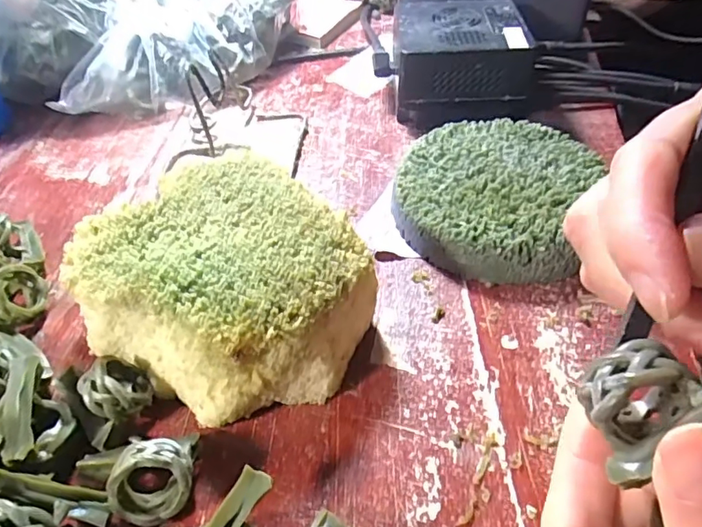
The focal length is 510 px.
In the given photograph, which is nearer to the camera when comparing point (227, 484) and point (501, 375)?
point (227, 484)

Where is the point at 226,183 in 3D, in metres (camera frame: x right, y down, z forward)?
(-0.054, -0.035, 0.222)

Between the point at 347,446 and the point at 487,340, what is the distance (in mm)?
72

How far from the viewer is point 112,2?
327mm

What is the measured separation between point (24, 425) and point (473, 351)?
0.533 feet

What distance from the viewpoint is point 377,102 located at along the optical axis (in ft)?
1.13

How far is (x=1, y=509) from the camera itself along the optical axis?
0.14m

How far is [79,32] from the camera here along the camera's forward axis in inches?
12.50

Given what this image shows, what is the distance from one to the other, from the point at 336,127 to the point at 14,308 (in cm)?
20.3

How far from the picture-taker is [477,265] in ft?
0.75

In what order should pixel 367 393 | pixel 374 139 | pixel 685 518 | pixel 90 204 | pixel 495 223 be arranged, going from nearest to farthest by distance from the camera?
pixel 685 518 < pixel 367 393 < pixel 495 223 < pixel 90 204 < pixel 374 139

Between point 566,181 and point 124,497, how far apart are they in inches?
8.70

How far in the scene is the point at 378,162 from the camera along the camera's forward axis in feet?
0.98

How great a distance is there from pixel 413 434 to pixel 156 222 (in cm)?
13.0

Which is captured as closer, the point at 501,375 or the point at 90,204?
the point at 501,375

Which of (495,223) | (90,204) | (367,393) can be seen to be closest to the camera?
(367,393)

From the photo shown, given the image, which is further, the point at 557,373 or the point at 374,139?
the point at 374,139

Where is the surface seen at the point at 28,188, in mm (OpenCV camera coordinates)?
(-186, -43, 297)

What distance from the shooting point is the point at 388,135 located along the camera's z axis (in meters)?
0.32

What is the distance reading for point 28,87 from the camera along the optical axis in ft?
1.07

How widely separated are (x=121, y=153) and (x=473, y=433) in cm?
26.2

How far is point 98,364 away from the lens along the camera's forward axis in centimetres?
18.3

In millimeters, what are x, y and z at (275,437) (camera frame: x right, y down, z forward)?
(-27, 63, 187)
